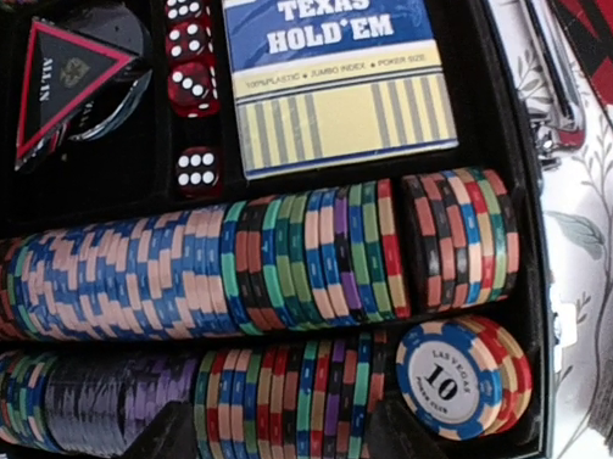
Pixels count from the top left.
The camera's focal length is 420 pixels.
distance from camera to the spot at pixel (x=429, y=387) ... 4.2 inches
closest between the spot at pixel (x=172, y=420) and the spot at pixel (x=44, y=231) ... the spot at pixel (x=172, y=420)
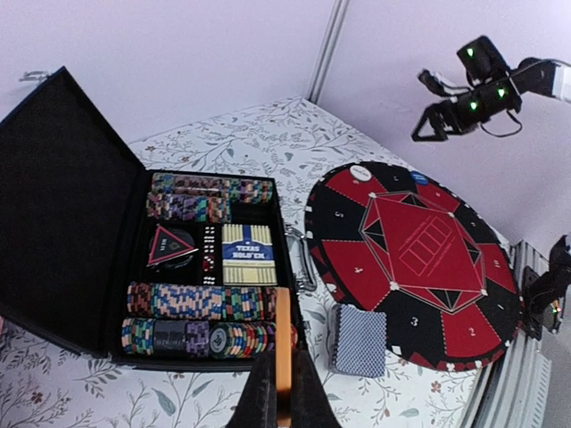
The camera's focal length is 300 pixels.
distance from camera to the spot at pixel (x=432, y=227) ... 21.7 inches
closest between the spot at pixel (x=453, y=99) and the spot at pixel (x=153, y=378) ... the spot at pixel (x=153, y=378)
